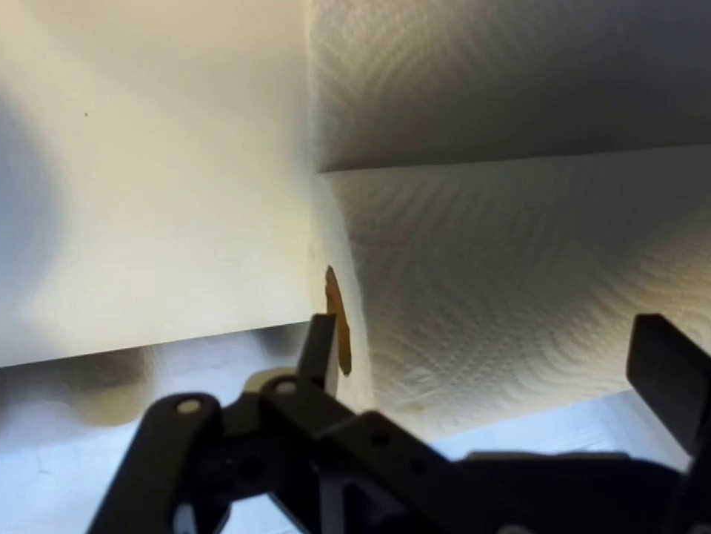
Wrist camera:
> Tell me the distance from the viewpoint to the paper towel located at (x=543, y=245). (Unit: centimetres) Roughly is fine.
Approx. 20 centimetres
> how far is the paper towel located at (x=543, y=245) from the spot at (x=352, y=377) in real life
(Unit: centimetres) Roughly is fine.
Approx. 9 centimetres
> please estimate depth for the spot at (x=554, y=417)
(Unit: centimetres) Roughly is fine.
Approx. 33 centimetres
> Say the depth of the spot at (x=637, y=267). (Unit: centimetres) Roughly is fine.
Approx. 21 centimetres
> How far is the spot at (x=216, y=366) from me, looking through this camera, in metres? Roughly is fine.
Approx. 0.29 metres
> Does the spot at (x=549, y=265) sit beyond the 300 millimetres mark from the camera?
No
